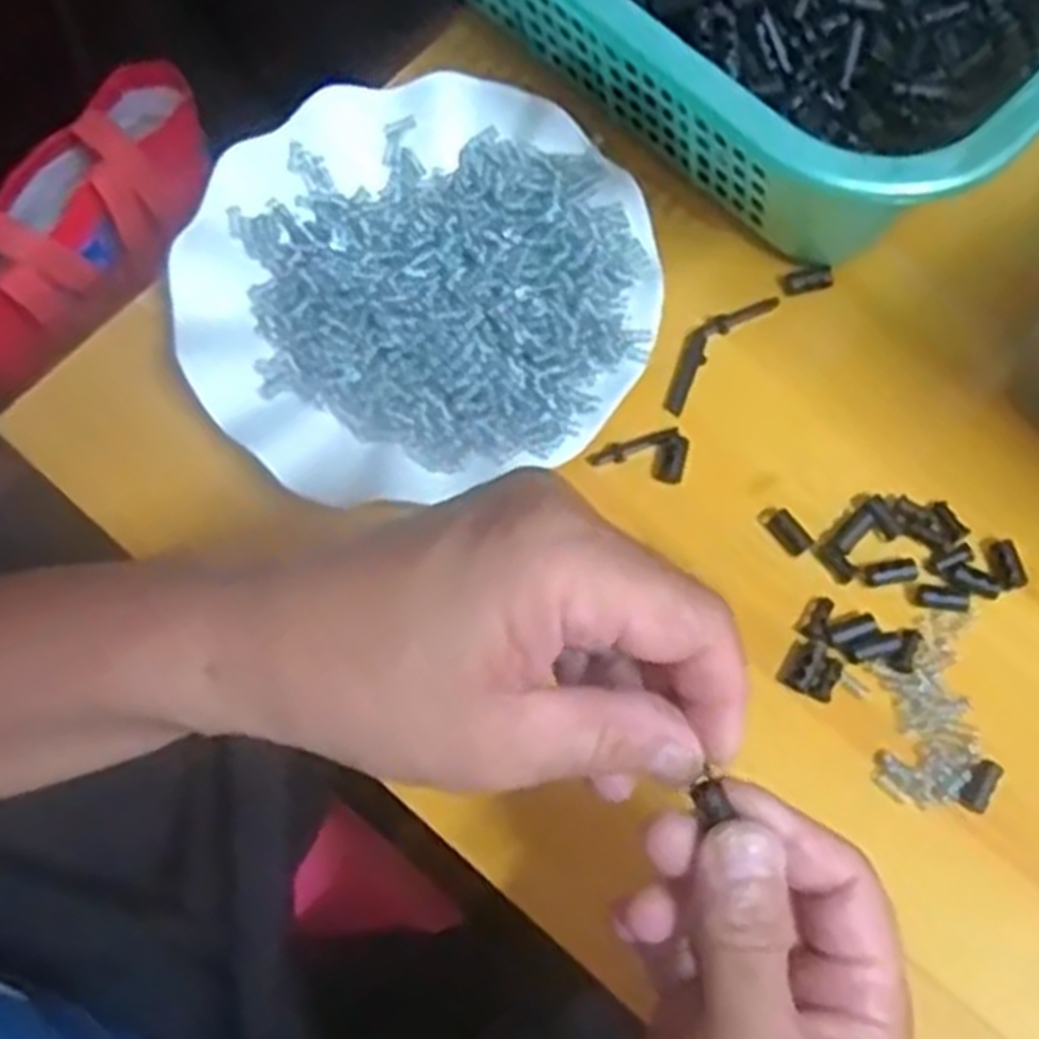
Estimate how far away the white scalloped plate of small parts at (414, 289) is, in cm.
45.8
